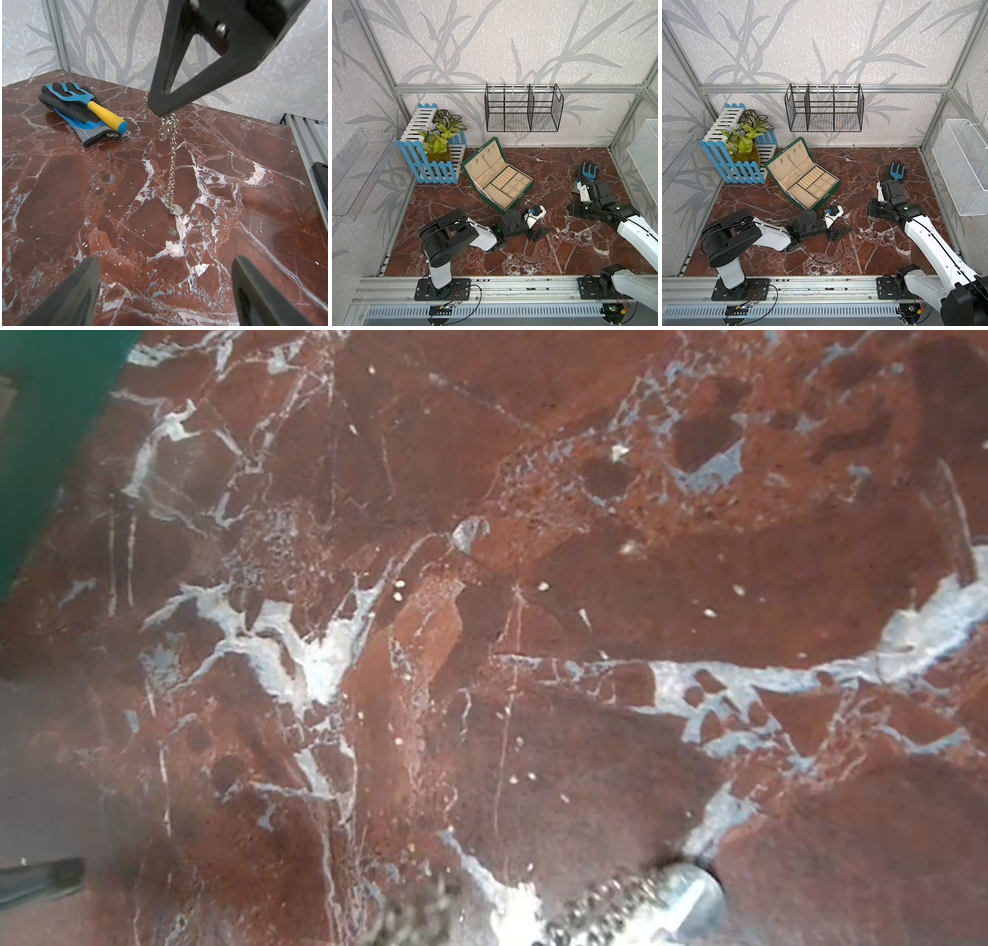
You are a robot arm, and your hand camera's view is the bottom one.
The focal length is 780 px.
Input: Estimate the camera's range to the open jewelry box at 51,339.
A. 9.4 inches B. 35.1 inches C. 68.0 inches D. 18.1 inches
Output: A.
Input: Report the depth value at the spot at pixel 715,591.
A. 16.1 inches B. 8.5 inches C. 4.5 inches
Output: B.
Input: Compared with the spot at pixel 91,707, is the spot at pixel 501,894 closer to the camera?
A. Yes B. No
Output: A.
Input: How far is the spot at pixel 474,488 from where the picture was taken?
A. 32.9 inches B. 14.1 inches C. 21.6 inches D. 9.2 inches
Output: D.
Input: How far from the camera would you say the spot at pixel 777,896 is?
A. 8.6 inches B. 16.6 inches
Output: A.
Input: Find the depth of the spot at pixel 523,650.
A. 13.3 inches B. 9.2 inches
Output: B.
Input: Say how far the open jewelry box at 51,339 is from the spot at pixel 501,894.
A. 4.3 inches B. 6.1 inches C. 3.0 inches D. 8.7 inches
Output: D.
